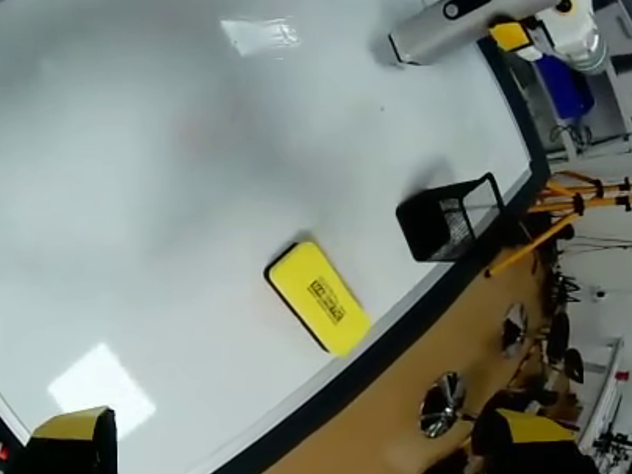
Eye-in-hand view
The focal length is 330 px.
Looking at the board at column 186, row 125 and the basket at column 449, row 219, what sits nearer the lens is the board.
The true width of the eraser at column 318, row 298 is 5.4 centimeters.
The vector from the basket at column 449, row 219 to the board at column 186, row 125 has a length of 27.2 centimeters.
